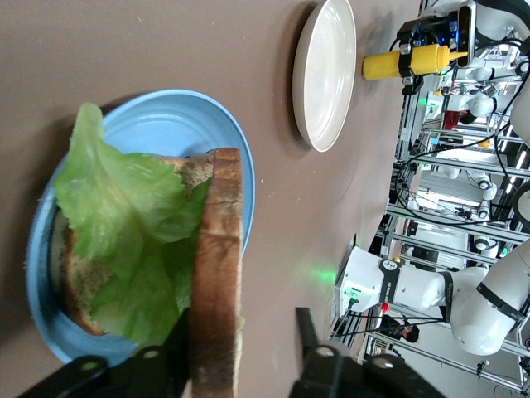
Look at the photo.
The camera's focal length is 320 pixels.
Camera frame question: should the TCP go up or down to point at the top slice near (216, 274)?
Up.
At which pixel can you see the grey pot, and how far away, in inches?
I can't tell, because I don't see any grey pot.
